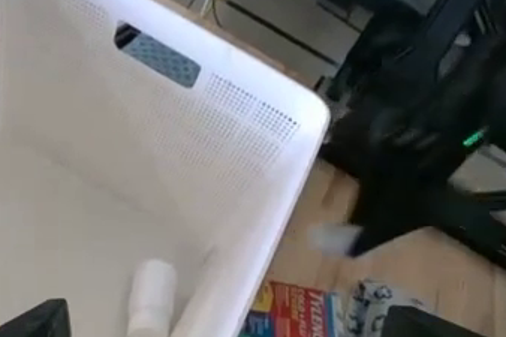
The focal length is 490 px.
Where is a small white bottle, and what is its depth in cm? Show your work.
Location: (153, 300)
Edge pixels: (130, 300), (174, 305)
Apparent size = √((174 − 130)² + (305 − 300)²) = 44 px
Physical size ≈ 4.1 cm
Distance from the camera = focal length × physical size ÷ apparent size = 490 × 4.1 ÷ 44 = 45.7 cm
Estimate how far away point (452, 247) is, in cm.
69.0
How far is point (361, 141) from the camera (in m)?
0.449
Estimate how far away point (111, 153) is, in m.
0.508
